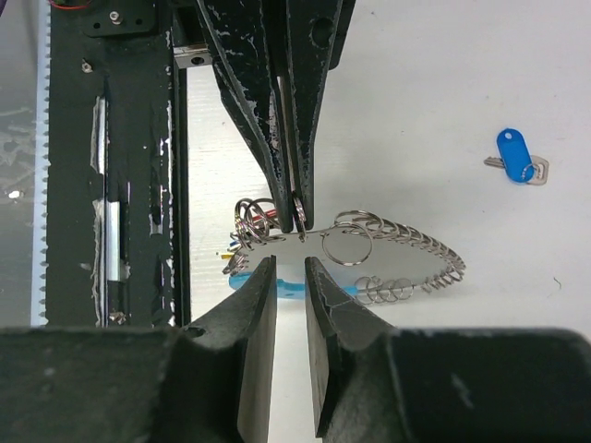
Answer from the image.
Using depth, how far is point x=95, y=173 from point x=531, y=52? 402 millimetres.
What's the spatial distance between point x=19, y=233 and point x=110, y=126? 125 millimetres.
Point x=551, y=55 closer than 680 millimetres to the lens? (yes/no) Yes.
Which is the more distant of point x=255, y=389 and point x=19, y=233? Point x=19, y=233.
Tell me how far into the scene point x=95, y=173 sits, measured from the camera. 319 millimetres.
